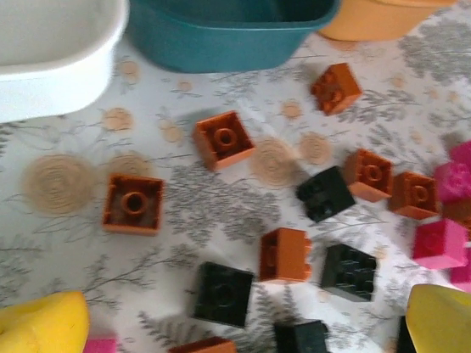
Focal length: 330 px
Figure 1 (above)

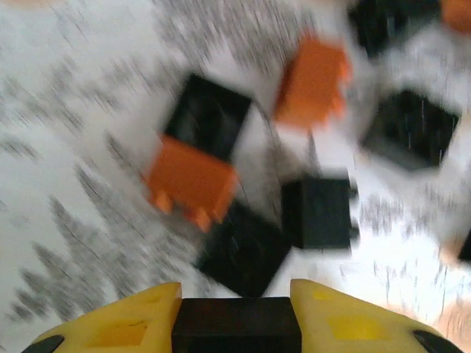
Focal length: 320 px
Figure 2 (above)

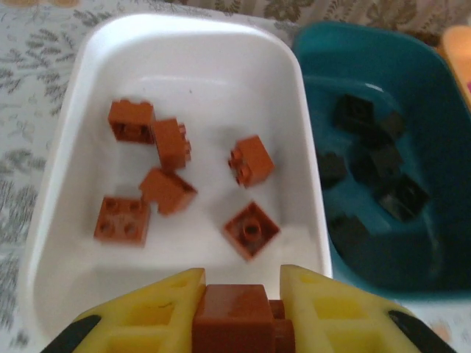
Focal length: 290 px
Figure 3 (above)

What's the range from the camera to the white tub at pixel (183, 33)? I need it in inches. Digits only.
9.4
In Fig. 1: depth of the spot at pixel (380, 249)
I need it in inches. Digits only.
10.2
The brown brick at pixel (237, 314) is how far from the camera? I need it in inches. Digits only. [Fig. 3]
2.6
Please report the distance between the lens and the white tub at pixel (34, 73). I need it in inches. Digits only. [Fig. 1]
6.0
